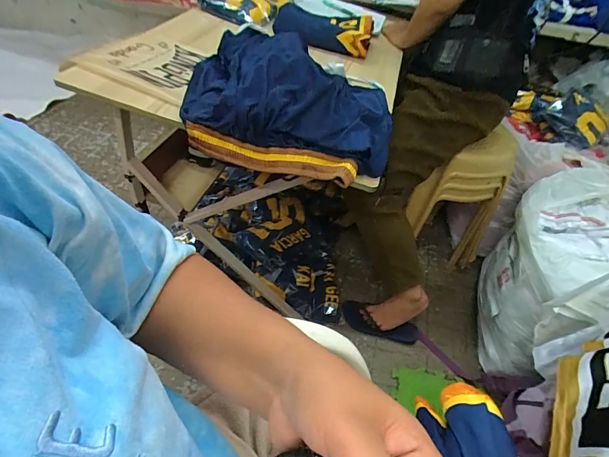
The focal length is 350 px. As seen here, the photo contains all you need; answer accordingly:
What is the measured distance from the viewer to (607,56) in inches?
46.97

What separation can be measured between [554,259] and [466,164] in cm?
30.8

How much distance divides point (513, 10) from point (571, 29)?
22.42 inches

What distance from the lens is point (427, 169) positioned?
933 mm

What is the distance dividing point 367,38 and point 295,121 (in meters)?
0.530

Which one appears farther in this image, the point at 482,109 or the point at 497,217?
the point at 497,217

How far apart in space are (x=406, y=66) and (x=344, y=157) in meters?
0.576

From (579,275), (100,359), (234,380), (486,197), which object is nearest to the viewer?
(100,359)

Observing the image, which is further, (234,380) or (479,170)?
(479,170)

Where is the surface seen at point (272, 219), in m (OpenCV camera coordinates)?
(-0.114, -0.034, 1.268)

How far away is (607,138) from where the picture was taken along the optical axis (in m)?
1.093

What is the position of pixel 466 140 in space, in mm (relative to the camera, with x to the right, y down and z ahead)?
(413, -225, 902)

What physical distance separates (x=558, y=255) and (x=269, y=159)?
72.2 cm

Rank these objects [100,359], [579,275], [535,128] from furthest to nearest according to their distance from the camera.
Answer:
[535,128], [579,275], [100,359]

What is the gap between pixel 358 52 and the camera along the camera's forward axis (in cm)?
94.0

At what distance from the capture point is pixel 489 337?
1022 millimetres

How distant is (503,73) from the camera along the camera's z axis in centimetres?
76.2

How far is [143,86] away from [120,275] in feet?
1.750

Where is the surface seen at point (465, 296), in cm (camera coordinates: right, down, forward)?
(54.3, 22.8, 119.2)

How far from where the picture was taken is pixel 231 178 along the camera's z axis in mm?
1341

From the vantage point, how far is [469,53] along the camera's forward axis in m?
0.786

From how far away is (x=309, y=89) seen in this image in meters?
0.561

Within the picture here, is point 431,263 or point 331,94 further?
point 431,263
